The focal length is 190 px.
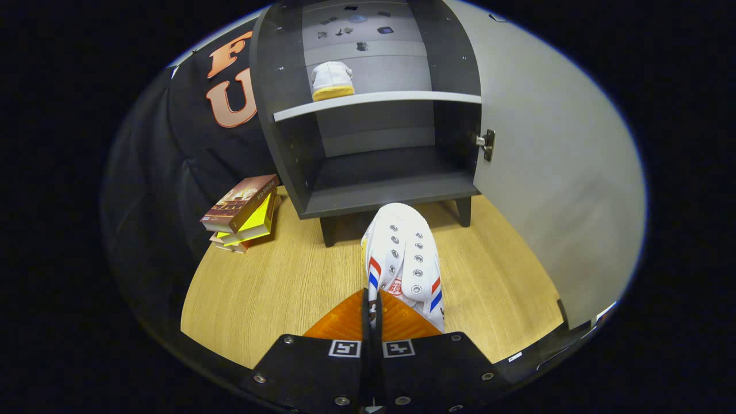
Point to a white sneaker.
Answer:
(403, 259)

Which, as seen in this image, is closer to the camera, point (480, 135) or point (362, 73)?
point (480, 135)

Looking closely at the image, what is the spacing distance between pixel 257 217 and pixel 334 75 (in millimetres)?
412

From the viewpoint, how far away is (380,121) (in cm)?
47.0

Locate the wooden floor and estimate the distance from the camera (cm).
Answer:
(276, 287), 33.3 cm

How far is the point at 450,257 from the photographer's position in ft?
1.17

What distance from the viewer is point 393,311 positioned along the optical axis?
0.10 metres

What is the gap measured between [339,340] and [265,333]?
311mm

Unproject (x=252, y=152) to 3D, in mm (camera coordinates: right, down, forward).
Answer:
(-481, -284, 605)

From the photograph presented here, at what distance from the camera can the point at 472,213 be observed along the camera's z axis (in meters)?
0.45

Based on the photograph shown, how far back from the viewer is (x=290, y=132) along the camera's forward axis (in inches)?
11.14

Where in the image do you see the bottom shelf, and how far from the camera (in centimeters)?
(385, 192), 35.6 centimeters

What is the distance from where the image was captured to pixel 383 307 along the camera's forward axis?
11.0 centimetres

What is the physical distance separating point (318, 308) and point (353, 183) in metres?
0.30

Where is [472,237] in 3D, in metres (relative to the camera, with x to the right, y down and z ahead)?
(0.230, 0.060, 0.389)

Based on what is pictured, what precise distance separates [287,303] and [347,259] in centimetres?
16.7

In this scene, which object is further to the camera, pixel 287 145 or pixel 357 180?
pixel 357 180

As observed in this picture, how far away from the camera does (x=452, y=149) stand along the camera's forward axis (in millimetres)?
408

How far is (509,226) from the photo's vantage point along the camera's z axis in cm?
39.2

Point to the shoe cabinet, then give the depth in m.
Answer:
[368,115], 0.456 m
